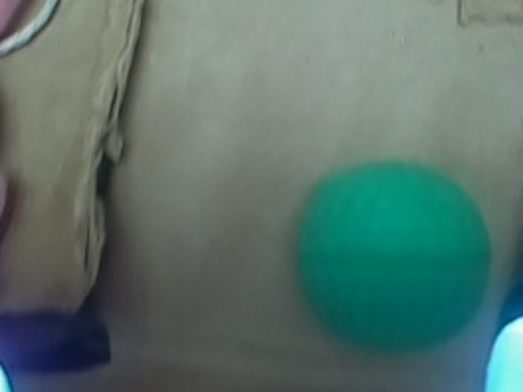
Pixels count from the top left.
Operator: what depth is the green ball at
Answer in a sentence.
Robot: That's 12.0 centimeters.
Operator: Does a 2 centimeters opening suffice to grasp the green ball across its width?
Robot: no
